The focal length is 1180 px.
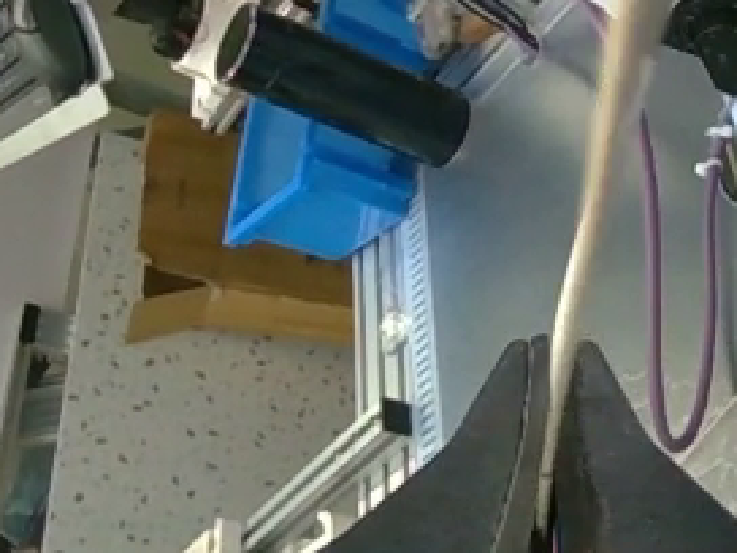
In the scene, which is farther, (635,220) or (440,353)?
(440,353)

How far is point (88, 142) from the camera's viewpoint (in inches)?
107.40

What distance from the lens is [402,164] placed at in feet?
3.544

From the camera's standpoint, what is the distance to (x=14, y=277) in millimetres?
2521

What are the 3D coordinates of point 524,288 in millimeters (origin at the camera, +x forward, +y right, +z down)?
(865, 117, 9)

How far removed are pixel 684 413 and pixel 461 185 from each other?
37.6 centimetres

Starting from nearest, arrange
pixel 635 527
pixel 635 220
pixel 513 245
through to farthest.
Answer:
pixel 635 527 < pixel 635 220 < pixel 513 245

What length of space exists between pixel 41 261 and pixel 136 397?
369mm

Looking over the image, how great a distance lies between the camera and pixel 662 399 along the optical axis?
69.0cm

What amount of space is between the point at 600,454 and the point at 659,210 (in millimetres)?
668

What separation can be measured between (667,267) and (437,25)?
454 millimetres

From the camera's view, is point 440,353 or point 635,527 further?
point 440,353

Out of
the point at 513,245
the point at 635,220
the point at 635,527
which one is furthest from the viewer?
the point at 513,245

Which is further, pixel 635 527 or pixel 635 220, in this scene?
pixel 635 220

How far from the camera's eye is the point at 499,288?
2.938 ft

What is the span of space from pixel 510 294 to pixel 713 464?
270mm

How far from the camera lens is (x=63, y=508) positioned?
2.268 meters

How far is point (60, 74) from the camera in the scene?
84.4 centimetres

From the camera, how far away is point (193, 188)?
250.4 centimetres

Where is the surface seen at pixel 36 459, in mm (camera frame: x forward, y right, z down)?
(2376, -614, 343)

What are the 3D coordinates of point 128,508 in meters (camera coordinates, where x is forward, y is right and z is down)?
(2.314, -0.433, 0.429)

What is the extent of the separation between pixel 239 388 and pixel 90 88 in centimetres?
172.7

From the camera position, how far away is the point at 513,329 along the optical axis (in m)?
0.865
